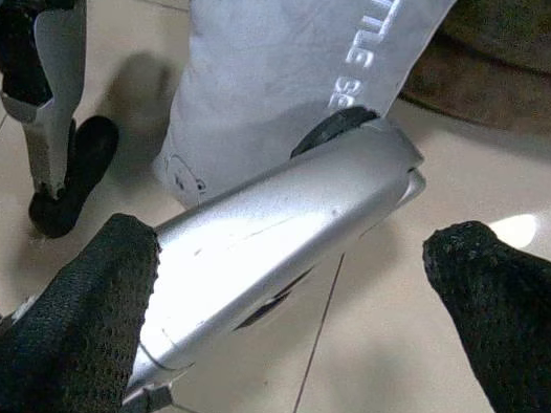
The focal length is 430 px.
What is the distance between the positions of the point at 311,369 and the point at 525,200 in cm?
38.1

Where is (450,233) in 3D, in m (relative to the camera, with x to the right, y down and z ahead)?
(0.041, 0.006, 0.098)

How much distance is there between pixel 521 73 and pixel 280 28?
255mm

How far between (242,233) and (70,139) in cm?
44.2

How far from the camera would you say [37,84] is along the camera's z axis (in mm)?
436

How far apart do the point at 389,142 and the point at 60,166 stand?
1.492ft

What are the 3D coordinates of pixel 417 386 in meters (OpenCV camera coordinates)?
(0.188, 0.238, 0.555)

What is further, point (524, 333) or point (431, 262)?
point (431, 262)

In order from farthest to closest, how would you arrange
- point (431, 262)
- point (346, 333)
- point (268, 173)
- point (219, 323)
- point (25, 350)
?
point (346, 333)
point (268, 173)
point (219, 323)
point (431, 262)
point (25, 350)

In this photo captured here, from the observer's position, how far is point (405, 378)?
21.92 inches

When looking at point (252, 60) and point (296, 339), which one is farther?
point (296, 339)

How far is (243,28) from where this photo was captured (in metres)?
0.372

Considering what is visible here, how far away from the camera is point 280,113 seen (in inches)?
15.39

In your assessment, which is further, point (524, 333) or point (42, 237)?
point (42, 237)

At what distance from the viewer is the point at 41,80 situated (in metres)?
0.433

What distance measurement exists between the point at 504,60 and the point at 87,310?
46.5cm

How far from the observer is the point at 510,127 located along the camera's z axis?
1.773ft

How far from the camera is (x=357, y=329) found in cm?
56.9

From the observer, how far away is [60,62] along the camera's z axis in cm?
44.1

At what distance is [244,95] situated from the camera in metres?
0.402

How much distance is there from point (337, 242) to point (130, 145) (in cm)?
50.8

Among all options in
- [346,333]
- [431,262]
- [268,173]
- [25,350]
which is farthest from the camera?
[346,333]

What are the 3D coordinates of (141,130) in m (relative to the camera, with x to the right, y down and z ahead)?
(-0.211, -0.120, 0.660)
